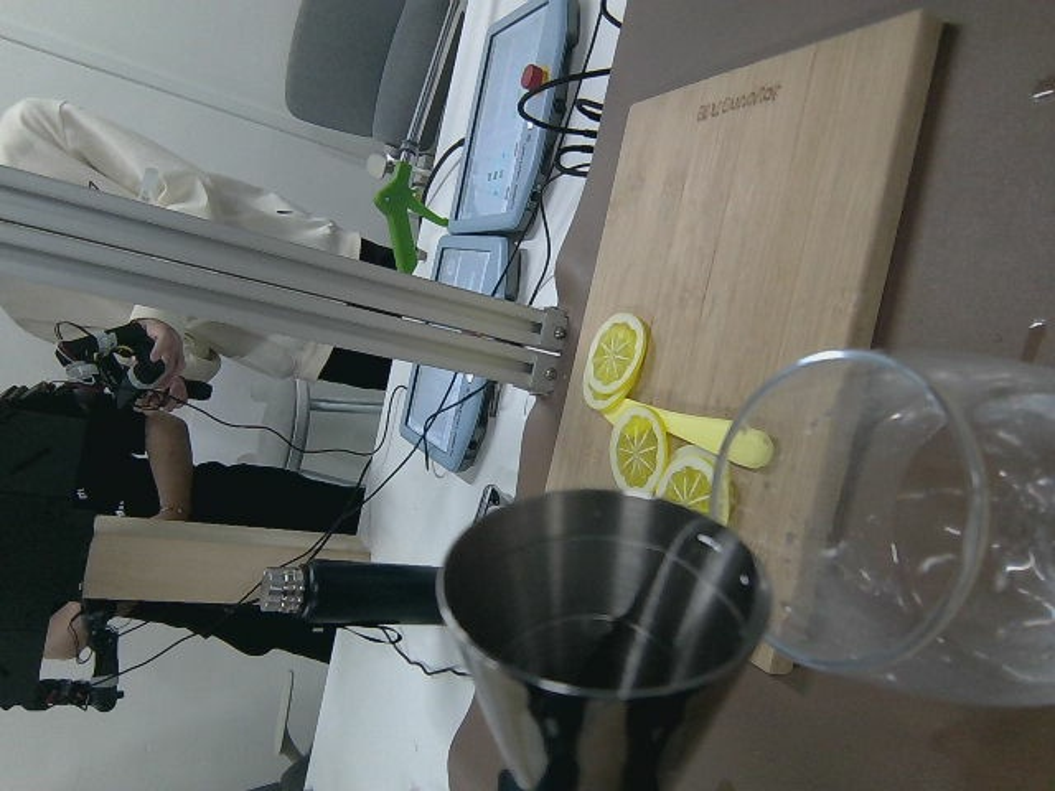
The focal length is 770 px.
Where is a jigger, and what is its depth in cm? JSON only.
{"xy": [605, 613], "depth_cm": 20.5}
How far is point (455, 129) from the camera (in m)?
1.18
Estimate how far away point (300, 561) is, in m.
1.18
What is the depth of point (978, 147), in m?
0.34
